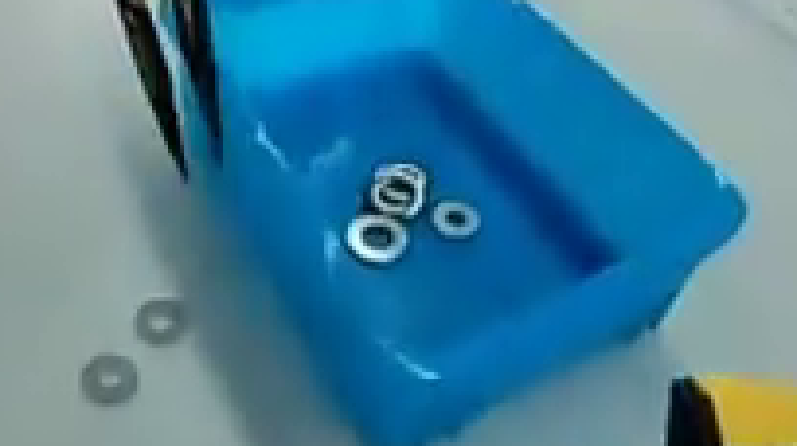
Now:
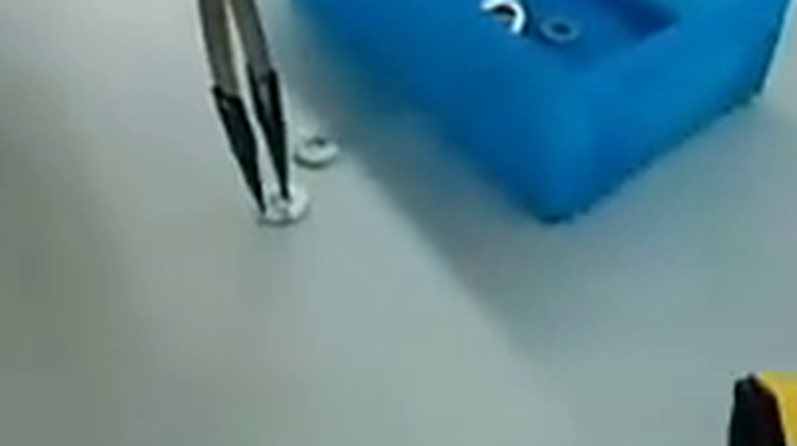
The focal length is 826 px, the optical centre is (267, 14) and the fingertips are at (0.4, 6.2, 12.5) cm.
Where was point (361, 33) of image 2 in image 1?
[237, 179]
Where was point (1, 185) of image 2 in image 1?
out of view
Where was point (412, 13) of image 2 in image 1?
[287, 194]
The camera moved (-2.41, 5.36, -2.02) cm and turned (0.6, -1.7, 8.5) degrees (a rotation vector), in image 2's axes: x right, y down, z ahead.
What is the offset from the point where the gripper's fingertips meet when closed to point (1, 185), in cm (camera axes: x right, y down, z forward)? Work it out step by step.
Match in image 1: out of view, so can't triangulate
Depth by eye ≈ 24.5 cm
Right of the camera ≈ -8.3 cm
Down from the camera ≈ 5.4 cm
From the fingertips = (right, down, depth) − fingertips = (-8.3, 5.4, 24.5) − (0.4, 6.2, 12.5) = (-8.7, -0.8, 12.0) cm
Between the fingers? no
